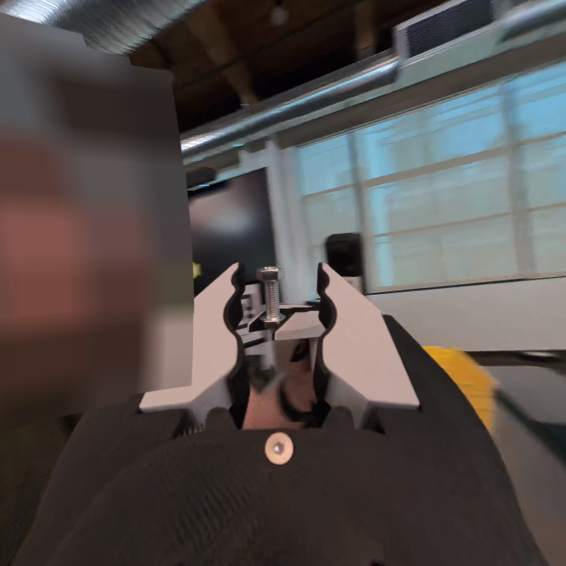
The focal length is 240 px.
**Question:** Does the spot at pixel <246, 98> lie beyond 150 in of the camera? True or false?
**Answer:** false

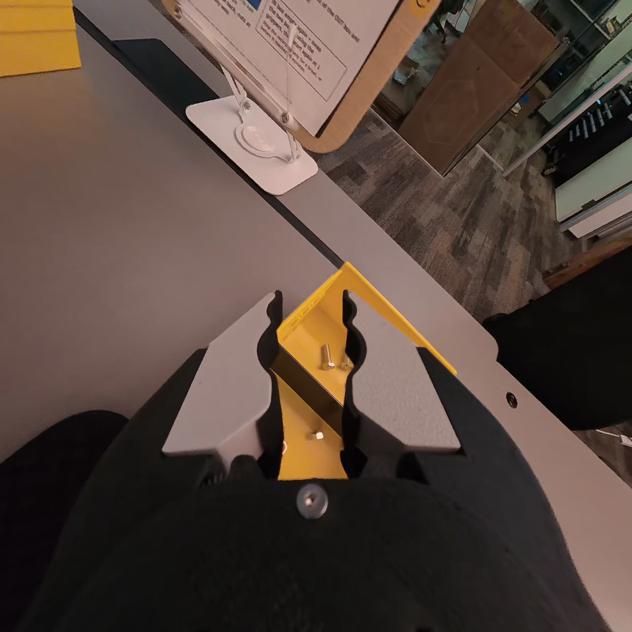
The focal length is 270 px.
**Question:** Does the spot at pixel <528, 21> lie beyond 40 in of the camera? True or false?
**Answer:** true

